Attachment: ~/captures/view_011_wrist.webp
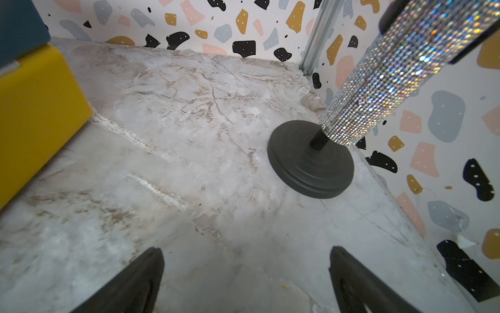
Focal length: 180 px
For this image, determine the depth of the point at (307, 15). about 39 cm
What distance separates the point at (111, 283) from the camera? about 7 cm
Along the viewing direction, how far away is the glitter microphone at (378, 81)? about 11 cm
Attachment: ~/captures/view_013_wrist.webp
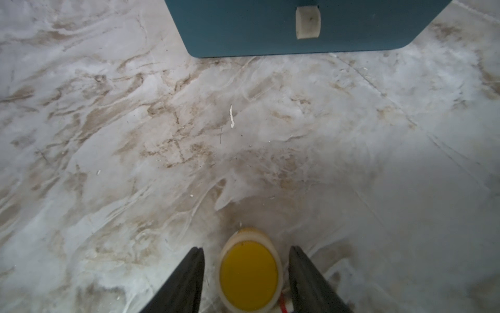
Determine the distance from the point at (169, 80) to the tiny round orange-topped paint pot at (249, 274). about 15 cm
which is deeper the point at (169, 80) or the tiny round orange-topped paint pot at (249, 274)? the point at (169, 80)
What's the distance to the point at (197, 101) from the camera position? about 15 cm
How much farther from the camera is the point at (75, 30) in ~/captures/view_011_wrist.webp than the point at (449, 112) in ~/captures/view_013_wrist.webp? 19 cm
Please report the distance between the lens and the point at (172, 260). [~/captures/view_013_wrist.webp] about 12 cm
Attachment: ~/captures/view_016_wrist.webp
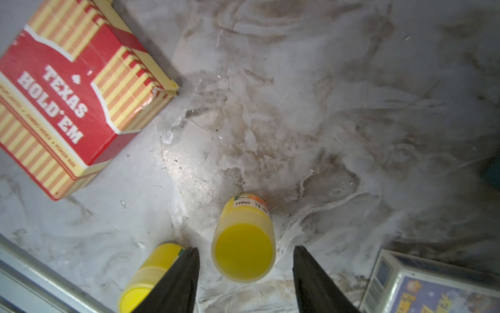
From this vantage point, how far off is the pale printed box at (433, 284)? about 10 cm
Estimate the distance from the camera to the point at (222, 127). about 11 cm
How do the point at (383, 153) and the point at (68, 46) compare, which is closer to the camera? the point at (68, 46)
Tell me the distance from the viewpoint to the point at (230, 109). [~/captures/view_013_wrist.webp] about 14 cm
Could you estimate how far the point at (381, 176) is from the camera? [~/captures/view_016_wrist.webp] about 11 cm
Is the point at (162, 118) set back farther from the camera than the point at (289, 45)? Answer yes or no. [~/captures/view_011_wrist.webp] no
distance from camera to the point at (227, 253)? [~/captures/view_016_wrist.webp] about 9 cm
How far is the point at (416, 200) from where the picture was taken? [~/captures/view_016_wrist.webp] about 11 cm
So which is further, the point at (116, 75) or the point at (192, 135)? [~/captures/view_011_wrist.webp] the point at (116, 75)
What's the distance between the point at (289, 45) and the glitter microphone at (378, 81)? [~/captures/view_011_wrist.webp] about 38 cm
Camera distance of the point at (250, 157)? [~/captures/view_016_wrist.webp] about 11 cm
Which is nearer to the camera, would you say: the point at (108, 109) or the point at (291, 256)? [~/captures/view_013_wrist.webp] the point at (291, 256)
